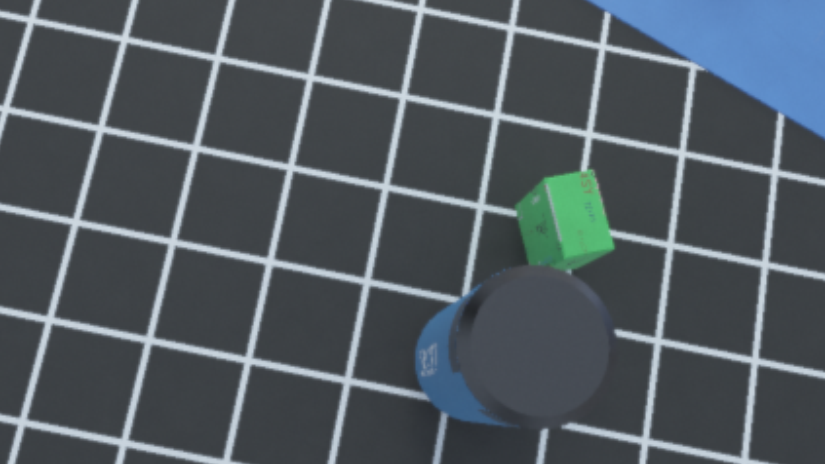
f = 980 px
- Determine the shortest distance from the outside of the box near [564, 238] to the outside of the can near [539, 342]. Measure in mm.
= 22
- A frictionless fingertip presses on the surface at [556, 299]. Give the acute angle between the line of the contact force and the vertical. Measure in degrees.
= 0
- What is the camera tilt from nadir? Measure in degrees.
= 11
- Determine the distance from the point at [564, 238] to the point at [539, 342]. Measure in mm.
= 92
